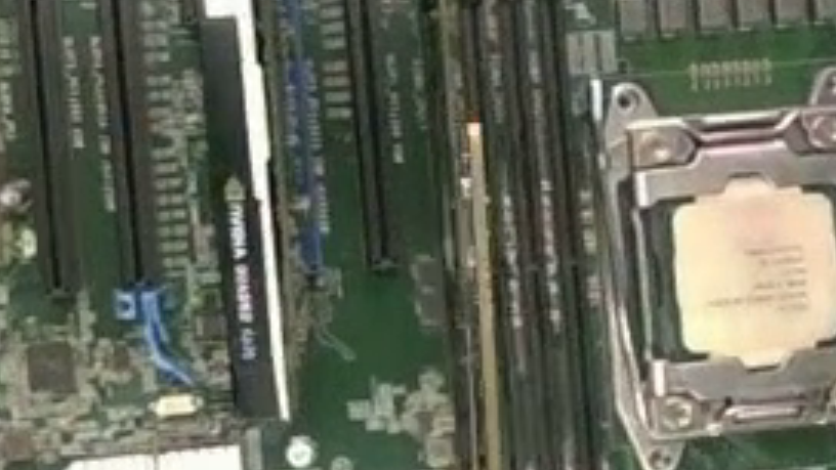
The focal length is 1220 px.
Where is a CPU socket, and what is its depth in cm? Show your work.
Pixel: (754, 305)
Opposite edges: (737, 113), (766, 428)
Apparent size = √((766 − 737)² + (428 − 113)²) = 316 px
True size ≈ 8.3 cm
Distance from the camera = focal length × true size / apparent size = 1220 × 8.3 / 316 = 32.0 cm
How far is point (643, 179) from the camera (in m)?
0.31
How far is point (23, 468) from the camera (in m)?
0.31
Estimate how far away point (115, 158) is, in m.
0.31
